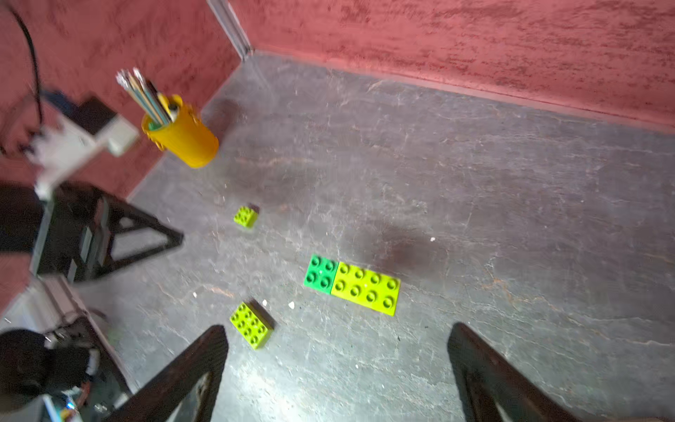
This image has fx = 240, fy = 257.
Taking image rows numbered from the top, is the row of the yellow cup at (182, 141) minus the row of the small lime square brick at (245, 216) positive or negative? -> Negative
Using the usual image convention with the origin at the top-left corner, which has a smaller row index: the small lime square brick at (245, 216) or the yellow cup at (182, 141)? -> The yellow cup
